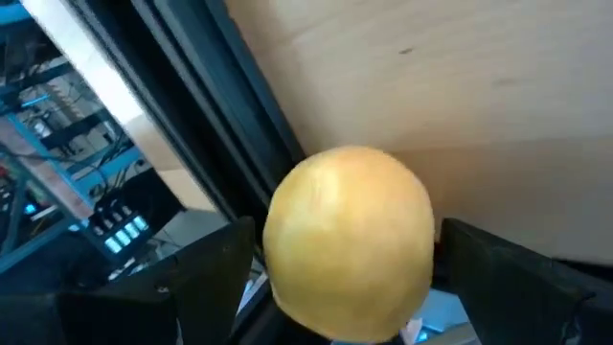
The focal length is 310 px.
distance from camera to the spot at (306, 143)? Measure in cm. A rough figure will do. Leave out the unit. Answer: 14
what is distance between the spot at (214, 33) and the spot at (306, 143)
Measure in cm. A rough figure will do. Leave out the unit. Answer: 6
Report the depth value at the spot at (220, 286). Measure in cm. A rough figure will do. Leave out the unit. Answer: 8
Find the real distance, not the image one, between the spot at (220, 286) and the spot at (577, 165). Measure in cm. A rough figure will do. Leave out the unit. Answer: 10
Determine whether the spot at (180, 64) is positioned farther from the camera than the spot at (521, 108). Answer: Yes
